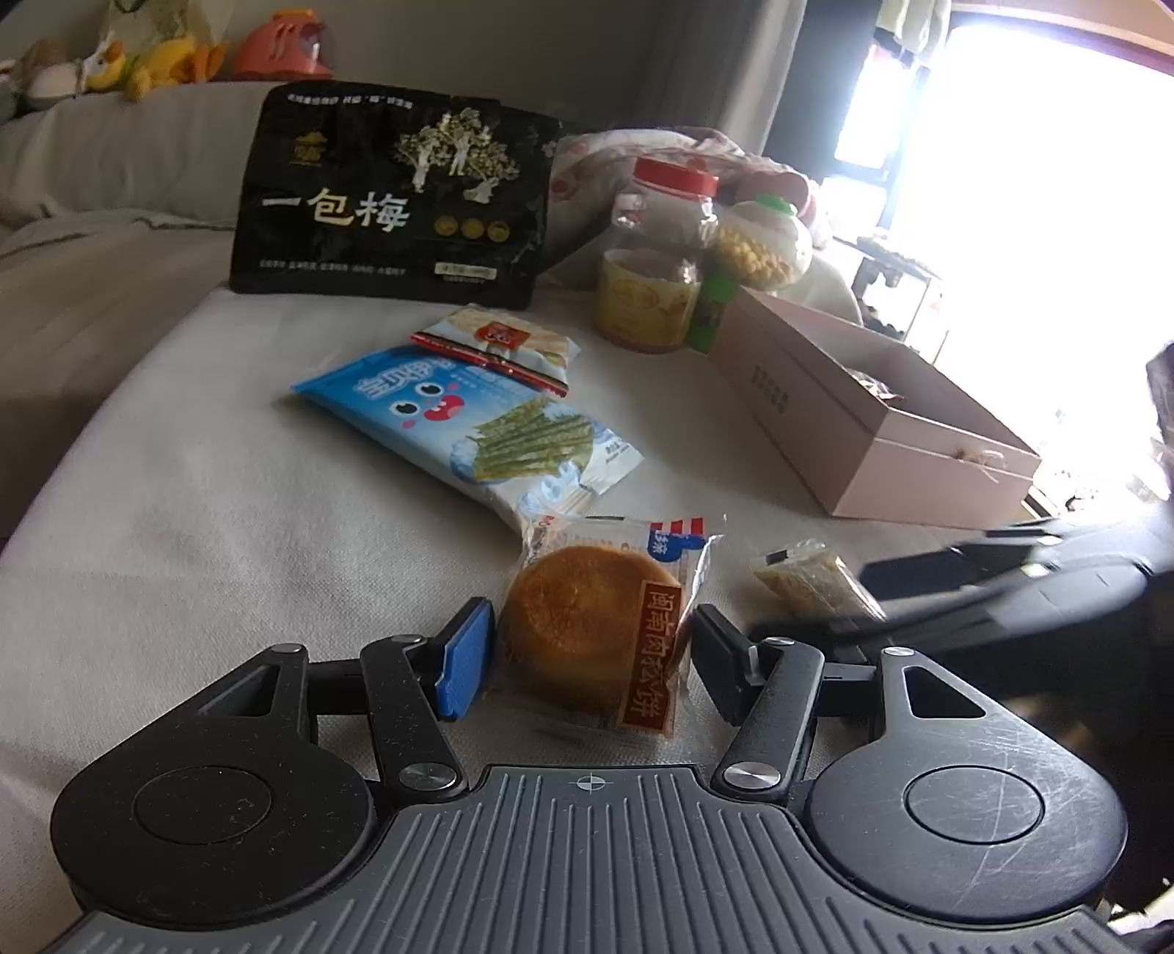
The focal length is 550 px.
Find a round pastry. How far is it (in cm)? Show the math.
Location: (572, 607)
Endpoints: (543, 695), (612, 548)
Size in the image = sqrt((612 - 543)**2 + (695 - 548)**2) = 162 px
Actual size ~ 4.3 cm
Depth = focal length * actual size / size in the image = 550 * 4.3 / 162 = 14.6 cm
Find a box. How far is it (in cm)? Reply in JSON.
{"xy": [935, 461], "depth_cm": 27.2}
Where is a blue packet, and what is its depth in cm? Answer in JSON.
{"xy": [515, 448], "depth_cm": 22.4}
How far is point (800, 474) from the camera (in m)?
0.310
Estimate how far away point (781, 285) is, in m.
0.423
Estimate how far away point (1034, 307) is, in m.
1.730
